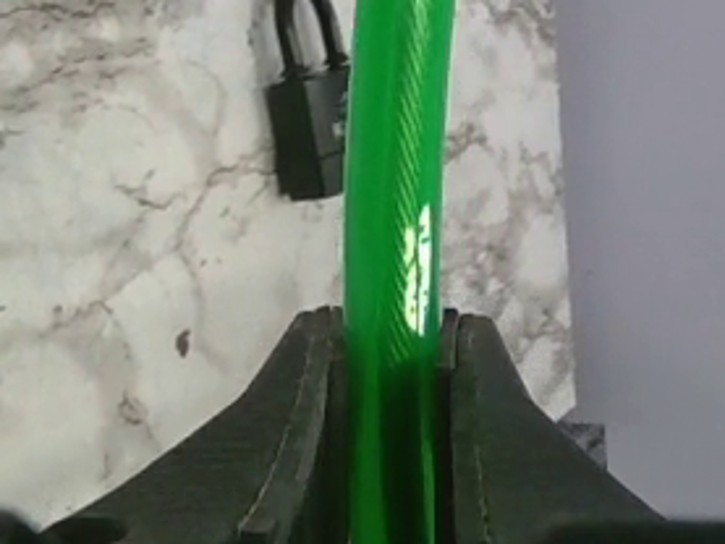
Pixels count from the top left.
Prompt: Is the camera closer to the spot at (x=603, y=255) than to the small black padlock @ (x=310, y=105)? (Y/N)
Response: N.

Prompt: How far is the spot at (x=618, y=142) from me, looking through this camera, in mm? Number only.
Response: 757

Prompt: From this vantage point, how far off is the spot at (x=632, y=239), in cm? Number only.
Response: 76.4

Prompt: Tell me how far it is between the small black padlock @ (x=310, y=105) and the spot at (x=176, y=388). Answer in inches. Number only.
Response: 4.7

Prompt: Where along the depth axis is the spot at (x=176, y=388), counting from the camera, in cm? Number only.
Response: 36.4

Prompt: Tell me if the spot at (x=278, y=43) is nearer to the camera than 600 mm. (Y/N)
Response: Y.

